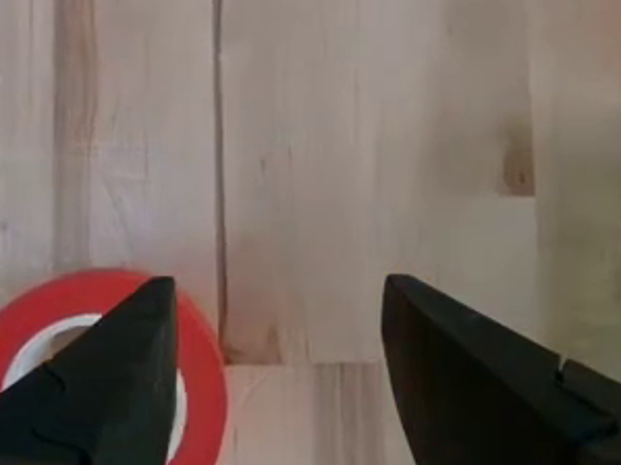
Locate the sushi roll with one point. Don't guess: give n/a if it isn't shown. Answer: n/a
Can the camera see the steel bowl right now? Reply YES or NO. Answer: NO
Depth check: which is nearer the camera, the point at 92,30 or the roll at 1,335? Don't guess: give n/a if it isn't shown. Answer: The roll at 1,335
